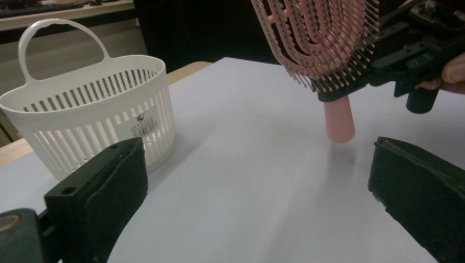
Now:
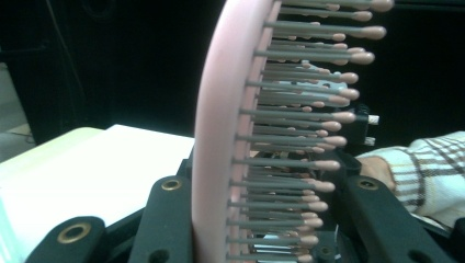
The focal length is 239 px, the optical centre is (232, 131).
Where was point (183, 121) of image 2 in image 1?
hidden
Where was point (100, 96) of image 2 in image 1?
[204, 48]
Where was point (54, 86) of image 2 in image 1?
[170, 38]
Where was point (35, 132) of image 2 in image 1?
hidden
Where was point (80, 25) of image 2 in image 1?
out of view
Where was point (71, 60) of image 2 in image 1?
[182, 14]
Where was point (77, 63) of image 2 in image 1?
[187, 16]
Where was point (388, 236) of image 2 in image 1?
on the gripper
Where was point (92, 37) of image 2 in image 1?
out of view
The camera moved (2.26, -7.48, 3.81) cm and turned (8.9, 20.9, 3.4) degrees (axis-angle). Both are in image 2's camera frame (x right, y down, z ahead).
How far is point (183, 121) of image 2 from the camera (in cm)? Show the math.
Match in image 1: hidden, so can't triangulate
Estimated depth ≈ 134.2 cm
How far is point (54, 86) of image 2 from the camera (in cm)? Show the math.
Match in image 1: (170, 38)
Lens distortion: small
With the camera's turn undone = (170, 38) rotated by (-8.9, -20.9, -3.4) degrees = (63, 73)
Parallax in y = 73 - 86 = -13 px
Pixels from centre = 73 - 131 = -58 px
Depth = (focal length × move down - pixels from centre × move ahead) / parallax = (239 × (-7.48) - (-58) × 3.81) / (-13) = (-1787.72 - (-220.98)) / (-13) = -1566.74 / (-13) = 120.5 cm
